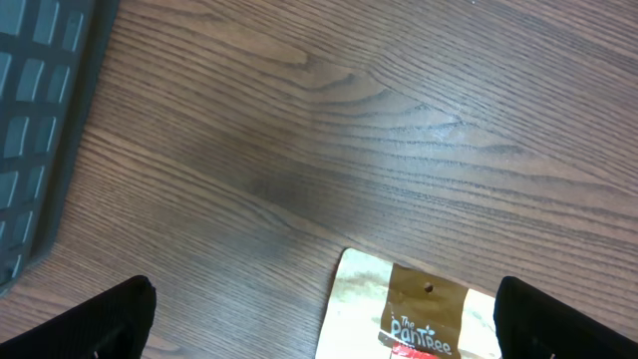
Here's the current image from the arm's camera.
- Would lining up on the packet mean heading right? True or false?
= true
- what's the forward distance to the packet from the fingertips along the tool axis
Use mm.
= 131
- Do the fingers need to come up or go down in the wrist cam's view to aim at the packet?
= down
